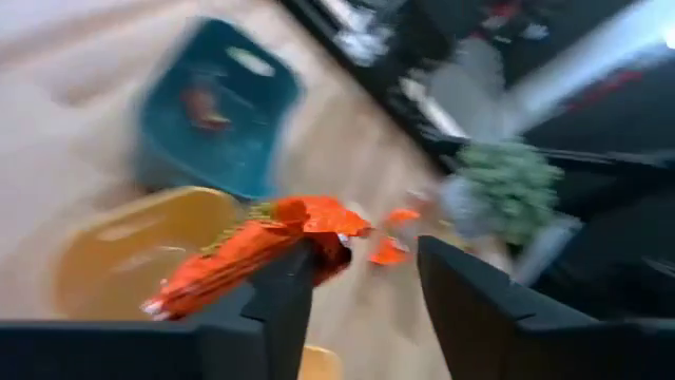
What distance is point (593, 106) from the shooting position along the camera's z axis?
2802 mm

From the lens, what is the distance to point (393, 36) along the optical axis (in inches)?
19.24

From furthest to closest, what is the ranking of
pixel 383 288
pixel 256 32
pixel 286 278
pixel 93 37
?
pixel 256 32 > pixel 383 288 > pixel 93 37 > pixel 286 278

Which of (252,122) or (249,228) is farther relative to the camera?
(252,122)

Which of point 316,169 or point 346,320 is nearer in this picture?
point 346,320

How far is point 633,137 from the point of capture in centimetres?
219.8

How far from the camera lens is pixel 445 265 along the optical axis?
85 mm

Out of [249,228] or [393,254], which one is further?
[393,254]

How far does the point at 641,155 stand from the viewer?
1.536 ft

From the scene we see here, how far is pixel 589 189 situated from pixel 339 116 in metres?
0.40

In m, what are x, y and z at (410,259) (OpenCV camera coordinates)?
(0.083, 0.077, 0.399)

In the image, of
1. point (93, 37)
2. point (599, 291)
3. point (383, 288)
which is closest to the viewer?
point (93, 37)

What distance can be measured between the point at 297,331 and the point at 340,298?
23.8 centimetres

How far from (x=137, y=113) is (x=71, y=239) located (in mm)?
80

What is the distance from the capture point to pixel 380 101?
51.5 cm

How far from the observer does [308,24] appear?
0.48m

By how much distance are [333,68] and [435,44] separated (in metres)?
0.14

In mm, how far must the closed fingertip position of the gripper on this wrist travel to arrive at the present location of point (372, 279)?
247

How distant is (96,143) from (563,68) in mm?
5193

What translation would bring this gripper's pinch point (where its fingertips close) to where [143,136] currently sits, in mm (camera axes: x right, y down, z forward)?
(-121, -51, 83)

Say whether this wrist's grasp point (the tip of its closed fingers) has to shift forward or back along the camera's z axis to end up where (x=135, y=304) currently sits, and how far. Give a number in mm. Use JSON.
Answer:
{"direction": "forward", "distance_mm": 93}

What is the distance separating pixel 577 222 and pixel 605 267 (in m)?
0.20

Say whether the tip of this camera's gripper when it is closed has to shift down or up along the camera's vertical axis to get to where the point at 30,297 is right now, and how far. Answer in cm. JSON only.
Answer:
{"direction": "down", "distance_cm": 3.6}

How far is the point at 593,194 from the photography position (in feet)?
1.70

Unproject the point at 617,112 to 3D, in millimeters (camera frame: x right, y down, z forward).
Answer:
(2048, -593, 2488)

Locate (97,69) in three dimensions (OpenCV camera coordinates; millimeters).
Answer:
(-183, -94, 256)

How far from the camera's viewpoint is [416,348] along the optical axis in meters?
0.34
